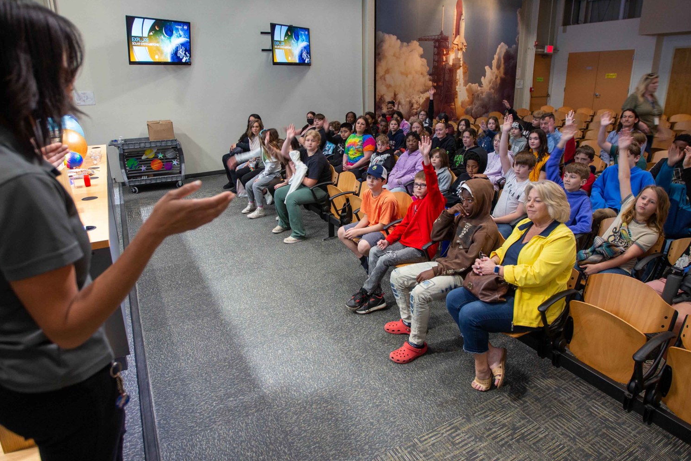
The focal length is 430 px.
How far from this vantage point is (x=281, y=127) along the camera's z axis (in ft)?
26.8

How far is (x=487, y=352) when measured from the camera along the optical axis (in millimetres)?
2481

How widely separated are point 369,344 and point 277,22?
21.4ft

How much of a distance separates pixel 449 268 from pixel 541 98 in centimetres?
1132

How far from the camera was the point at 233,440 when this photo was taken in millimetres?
2227

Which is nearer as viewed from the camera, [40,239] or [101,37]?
[40,239]

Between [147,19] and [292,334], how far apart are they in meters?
5.79

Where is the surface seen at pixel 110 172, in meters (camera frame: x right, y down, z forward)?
(-2.80, -0.69, 5.09)

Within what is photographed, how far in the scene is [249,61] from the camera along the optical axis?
7417mm

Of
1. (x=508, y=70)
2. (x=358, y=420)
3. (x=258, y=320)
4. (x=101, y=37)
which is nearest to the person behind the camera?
(x=358, y=420)

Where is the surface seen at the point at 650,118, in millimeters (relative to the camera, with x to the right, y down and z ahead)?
(3503, -1295, 4784)

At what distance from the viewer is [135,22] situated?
629 centimetres

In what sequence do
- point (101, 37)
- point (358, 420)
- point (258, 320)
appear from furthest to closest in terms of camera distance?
point (101, 37) > point (258, 320) > point (358, 420)

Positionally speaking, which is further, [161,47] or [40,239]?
[161,47]

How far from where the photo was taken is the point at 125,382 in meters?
2.63

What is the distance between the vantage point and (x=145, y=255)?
82cm

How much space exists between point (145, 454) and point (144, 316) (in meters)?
1.37

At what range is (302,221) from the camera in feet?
15.6

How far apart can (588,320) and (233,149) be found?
18.5 feet

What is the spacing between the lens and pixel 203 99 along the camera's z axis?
7231mm

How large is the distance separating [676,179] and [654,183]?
8.4 inches

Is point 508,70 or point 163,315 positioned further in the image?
point 508,70

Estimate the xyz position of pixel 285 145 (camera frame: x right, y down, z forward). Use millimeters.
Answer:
(-683, -980, 4847)
